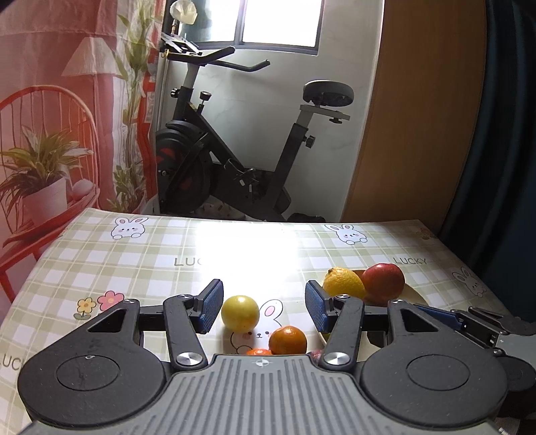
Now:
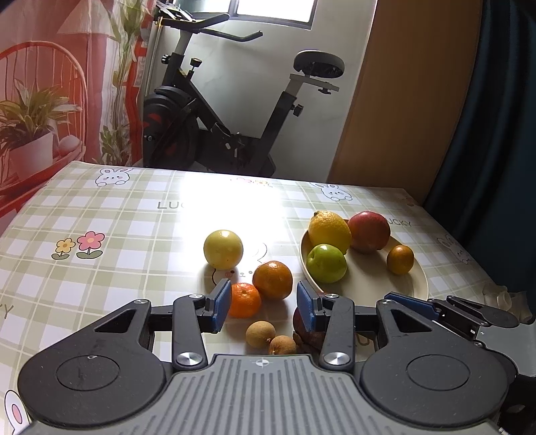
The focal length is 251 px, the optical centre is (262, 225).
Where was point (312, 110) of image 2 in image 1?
[324, 140]
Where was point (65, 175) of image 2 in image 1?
[80, 224]
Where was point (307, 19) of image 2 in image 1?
[312, 44]
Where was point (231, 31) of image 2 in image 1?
[239, 61]
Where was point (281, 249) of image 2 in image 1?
[297, 305]
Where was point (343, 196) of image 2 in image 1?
[358, 238]
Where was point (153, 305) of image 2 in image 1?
hidden
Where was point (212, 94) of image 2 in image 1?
[224, 126]
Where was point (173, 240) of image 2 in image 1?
hidden
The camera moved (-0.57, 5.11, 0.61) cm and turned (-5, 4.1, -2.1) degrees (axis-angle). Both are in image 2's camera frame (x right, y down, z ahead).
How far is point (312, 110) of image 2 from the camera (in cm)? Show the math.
Match in image 1: (324, 140)
Lens distortion: too large to triangulate
Depth ~ 121.6 cm
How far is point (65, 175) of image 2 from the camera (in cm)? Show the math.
Match in image 1: (80, 224)
Lens distortion: too large to triangulate
Depth ~ 38.8 cm
